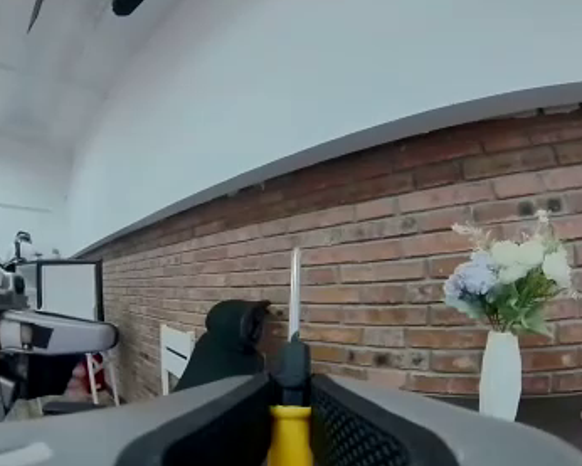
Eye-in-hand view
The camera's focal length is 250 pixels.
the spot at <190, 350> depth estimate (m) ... 1.001
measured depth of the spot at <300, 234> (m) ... 0.807
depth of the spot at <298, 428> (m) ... 0.093
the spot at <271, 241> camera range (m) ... 0.873
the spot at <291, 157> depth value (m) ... 0.712
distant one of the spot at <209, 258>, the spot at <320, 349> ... spot at <209, 258>
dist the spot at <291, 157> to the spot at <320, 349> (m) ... 0.574
